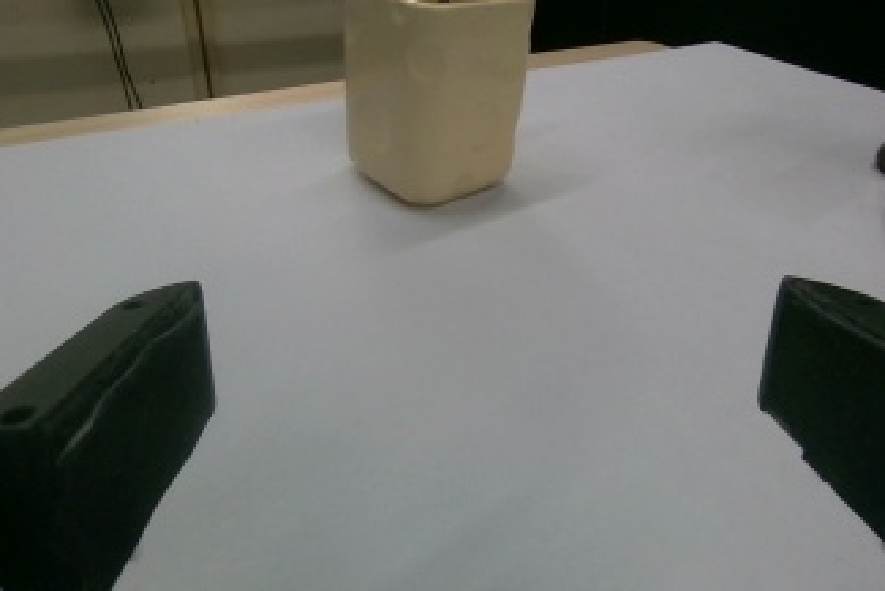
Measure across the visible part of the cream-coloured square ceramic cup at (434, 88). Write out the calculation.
Real size ≈ 9.5 cm
Edges: (347, 88), (521, 88)
Apparent size = 521 − 347 = 174 px
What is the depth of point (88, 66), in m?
1.27
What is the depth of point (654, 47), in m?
0.74
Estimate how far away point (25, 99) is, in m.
1.23
